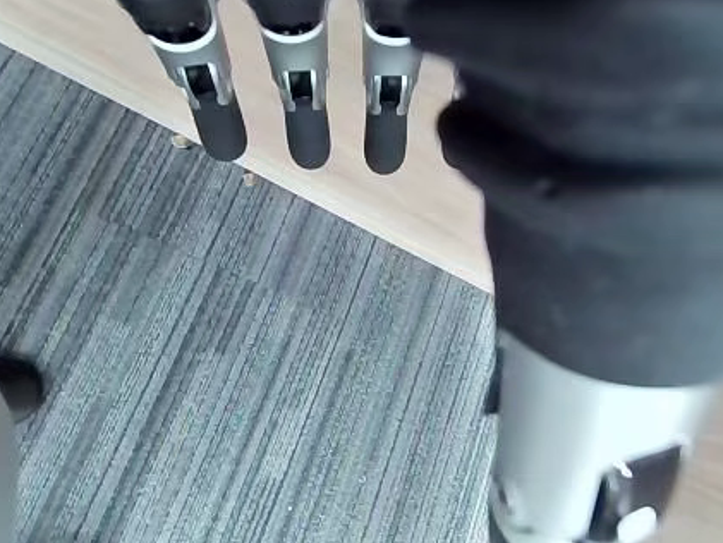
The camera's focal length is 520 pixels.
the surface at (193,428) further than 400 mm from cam yep
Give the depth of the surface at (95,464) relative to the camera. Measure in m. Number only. 0.53
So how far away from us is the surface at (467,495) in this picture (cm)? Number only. 68
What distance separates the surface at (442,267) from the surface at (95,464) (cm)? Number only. 45
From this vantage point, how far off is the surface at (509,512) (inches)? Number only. 3
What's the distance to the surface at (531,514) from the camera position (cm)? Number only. 7
